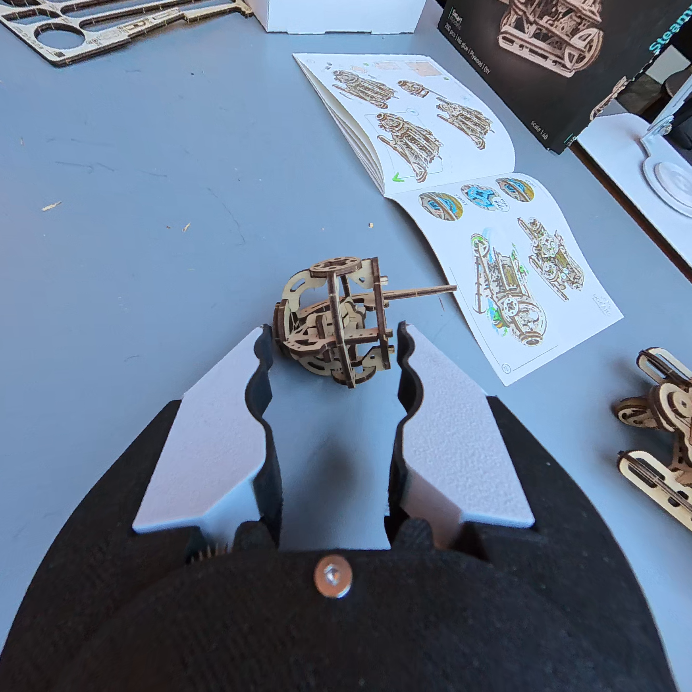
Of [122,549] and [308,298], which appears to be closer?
[122,549]

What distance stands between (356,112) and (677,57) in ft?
7.751

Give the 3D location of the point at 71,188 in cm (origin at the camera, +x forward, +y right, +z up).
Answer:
(16.3, -14.1, 8.0)

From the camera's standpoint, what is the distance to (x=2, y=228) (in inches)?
5.73

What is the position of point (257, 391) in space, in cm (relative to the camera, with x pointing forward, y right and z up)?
(9.9, -2.8, -1.4)

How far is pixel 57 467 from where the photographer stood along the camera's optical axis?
0.384 feet

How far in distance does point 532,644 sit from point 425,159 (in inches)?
10.44

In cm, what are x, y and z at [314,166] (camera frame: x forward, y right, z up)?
(22.1, -2.2, 12.2)

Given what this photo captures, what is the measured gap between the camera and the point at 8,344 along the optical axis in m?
0.128

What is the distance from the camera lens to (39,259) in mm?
145

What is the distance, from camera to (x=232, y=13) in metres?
0.263

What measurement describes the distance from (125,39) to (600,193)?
1.330 feet

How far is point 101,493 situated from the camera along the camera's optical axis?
6.5 centimetres

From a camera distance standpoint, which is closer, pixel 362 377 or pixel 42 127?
pixel 362 377

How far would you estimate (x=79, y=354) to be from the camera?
5.29 inches

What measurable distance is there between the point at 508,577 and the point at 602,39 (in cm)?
38.7

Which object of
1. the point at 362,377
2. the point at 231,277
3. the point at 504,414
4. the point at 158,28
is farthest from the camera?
the point at 158,28

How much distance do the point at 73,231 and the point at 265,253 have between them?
0.300 feet

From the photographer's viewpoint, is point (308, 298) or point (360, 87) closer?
point (308, 298)

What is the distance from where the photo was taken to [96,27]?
0.213 m

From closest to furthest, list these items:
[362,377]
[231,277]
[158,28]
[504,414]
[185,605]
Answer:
[185,605] → [504,414] → [362,377] → [231,277] → [158,28]

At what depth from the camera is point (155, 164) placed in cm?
18.4

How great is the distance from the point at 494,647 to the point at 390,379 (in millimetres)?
132
